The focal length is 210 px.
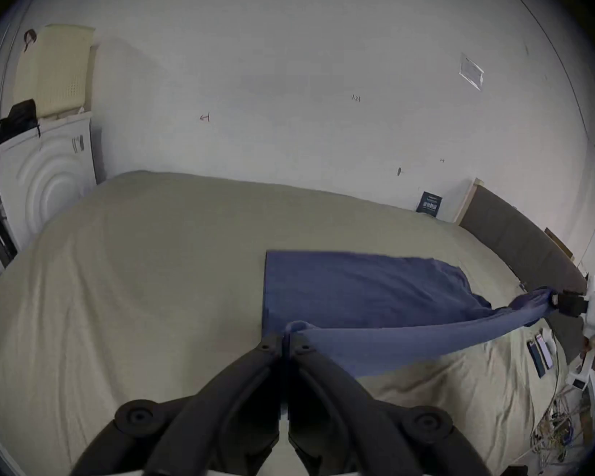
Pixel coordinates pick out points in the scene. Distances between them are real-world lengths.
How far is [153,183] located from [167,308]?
0.657m

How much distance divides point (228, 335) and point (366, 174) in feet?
3.123

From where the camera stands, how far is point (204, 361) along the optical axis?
0.727 feet

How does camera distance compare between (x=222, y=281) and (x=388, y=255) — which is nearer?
(x=222, y=281)

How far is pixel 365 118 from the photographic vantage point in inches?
32.12

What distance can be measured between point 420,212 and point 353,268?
0.937 metres

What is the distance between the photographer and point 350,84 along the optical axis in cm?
72.2

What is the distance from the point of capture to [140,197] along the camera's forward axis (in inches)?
22.21

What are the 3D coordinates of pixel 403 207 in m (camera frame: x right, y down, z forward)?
(0.621, -0.181, 1.096)

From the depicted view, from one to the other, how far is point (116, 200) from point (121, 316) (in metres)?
0.519

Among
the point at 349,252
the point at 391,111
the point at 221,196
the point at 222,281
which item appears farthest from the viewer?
the point at 391,111

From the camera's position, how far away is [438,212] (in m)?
1.131

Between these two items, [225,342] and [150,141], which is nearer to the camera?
[225,342]

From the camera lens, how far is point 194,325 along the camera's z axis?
0.264m

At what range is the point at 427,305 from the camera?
1.310 ft

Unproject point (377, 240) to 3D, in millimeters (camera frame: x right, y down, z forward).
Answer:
(255, 7, 626)

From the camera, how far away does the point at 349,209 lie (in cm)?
80.2

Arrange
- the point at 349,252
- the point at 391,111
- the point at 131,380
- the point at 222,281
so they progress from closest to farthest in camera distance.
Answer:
the point at 131,380
the point at 222,281
the point at 349,252
the point at 391,111

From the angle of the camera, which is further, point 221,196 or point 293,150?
point 293,150

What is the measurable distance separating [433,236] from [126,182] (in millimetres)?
1346

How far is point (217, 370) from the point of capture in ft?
0.710

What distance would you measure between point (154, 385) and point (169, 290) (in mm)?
170

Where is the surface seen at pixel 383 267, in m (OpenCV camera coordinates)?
(0.218, 0.071, 0.488)
